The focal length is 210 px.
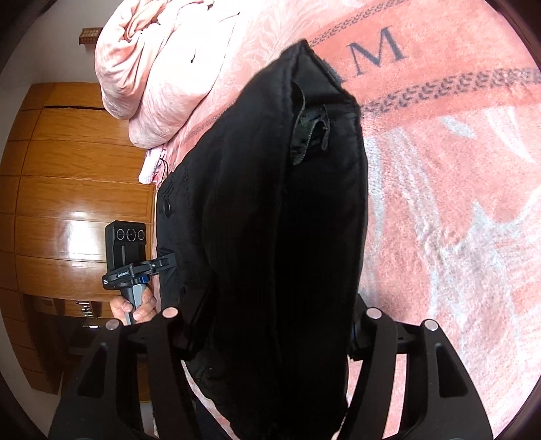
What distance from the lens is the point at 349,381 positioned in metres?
0.113

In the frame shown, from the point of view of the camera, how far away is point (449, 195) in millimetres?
82

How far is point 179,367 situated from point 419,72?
20.4cm

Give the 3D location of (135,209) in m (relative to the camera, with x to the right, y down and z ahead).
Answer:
(-1.354, -0.134, 1.741)

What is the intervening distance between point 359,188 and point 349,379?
0.136 meters

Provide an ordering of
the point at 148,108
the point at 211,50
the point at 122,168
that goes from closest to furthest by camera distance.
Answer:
the point at 211,50, the point at 148,108, the point at 122,168

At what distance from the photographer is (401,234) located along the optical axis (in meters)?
0.105

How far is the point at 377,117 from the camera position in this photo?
0.383 feet

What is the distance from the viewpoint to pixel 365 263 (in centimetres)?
12.3

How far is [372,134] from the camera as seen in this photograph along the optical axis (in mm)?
121

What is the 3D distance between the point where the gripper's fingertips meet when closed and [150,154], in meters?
0.943

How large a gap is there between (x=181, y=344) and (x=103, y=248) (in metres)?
2.130

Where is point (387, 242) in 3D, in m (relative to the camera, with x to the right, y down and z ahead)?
(0.070, 0.012, 0.113)

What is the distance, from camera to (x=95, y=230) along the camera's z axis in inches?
56.87

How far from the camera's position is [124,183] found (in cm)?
166.5

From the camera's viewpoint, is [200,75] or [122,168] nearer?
[200,75]

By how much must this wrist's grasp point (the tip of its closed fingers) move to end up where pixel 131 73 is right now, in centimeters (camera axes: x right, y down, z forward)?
(-34.9, -40.6, 19.5)

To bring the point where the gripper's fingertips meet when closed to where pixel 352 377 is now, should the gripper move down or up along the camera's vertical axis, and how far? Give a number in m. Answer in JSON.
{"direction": "down", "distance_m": 0.077}

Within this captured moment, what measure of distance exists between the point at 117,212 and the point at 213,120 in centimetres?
186.9

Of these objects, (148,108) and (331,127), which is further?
(148,108)

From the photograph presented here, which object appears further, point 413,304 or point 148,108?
point 148,108

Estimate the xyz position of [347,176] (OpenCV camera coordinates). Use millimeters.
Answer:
(44, -27, 114)

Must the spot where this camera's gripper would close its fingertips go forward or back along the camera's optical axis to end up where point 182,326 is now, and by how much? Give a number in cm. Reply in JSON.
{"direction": "back", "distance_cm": 5.6}

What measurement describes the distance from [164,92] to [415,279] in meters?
0.584

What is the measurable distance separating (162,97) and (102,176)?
1765mm

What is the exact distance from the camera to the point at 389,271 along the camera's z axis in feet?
0.358

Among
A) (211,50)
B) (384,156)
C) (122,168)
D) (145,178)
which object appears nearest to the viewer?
(384,156)
